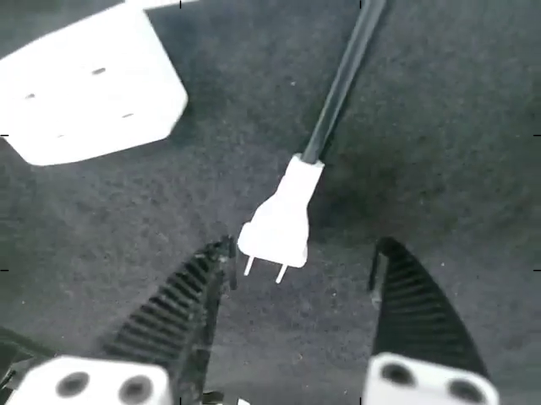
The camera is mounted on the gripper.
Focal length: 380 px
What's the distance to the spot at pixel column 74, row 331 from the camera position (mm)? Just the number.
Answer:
206
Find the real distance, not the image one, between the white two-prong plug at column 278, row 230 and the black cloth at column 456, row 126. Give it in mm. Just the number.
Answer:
61
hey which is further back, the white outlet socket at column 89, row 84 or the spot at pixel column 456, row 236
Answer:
spot at pixel column 456, row 236
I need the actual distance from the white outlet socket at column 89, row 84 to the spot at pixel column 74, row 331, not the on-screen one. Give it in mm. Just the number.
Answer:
160
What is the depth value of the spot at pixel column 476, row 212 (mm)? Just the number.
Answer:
127
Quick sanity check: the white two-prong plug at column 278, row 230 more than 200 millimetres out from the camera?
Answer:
No.
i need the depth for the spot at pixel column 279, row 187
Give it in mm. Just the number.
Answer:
127
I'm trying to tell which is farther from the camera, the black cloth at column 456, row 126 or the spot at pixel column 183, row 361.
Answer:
black cloth at column 456, row 126
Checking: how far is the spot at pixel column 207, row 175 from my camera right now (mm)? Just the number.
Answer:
128
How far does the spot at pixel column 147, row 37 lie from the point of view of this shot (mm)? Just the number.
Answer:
96
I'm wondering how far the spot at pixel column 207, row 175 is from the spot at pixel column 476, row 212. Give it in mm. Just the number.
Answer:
89
